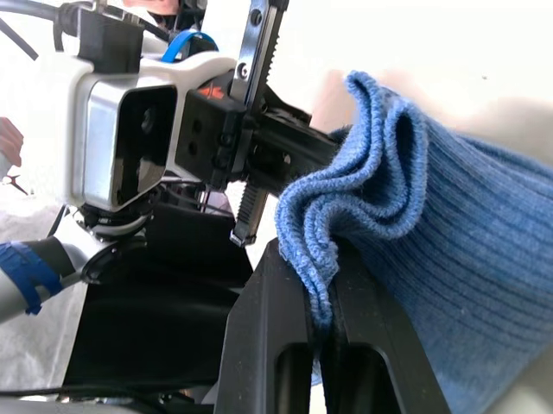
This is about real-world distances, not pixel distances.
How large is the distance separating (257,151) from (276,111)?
23 millimetres

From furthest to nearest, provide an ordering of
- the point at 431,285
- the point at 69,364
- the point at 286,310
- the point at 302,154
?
the point at 69,364, the point at 302,154, the point at 431,285, the point at 286,310

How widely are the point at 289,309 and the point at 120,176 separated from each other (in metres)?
0.079

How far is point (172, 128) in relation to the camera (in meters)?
0.139

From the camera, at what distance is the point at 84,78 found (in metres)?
0.098

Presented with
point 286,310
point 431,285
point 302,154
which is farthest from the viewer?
point 302,154

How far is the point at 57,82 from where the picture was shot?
9.5 centimetres

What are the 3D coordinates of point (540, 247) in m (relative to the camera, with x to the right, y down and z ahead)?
(0.059, 0.010, 0.074)

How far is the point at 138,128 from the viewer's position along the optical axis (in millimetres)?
113

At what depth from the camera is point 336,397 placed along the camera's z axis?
2.39 inches

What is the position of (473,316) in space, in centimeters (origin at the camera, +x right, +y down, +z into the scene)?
(4.9, 2.7, 8.2)

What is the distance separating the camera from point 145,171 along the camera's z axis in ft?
0.421

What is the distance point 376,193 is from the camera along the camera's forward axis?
7.6cm

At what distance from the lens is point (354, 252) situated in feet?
0.250

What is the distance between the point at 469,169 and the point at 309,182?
0.041m

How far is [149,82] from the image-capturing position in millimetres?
114

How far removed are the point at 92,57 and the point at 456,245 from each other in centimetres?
11.4

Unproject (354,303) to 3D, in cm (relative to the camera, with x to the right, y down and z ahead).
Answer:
(1.5, 1.8, 6.3)

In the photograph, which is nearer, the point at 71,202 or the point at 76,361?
the point at 71,202

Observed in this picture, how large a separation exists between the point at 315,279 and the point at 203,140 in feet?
0.328

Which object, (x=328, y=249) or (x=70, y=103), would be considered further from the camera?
(x=70, y=103)

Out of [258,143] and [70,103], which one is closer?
[70,103]
